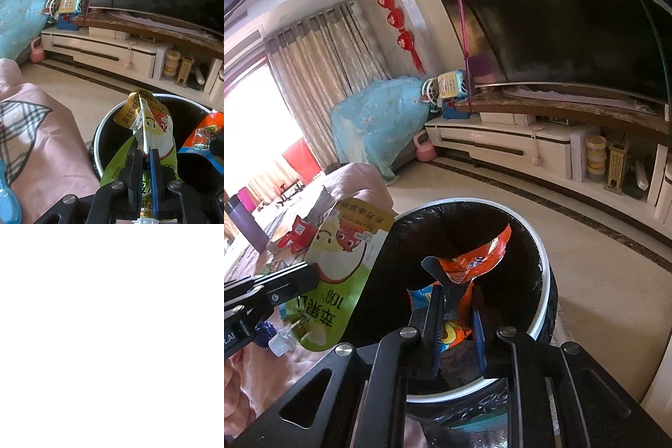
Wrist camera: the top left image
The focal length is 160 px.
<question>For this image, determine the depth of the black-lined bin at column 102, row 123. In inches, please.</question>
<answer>8.2 in</answer>
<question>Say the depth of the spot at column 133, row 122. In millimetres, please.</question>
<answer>132 mm</answer>
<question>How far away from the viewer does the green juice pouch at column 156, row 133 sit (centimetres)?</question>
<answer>12.9 cm</answer>
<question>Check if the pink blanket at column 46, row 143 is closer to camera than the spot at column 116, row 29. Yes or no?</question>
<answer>yes</answer>
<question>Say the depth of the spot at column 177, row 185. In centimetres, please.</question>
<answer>6.7 cm</answer>
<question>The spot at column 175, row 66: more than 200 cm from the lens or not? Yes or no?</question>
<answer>no</answer>
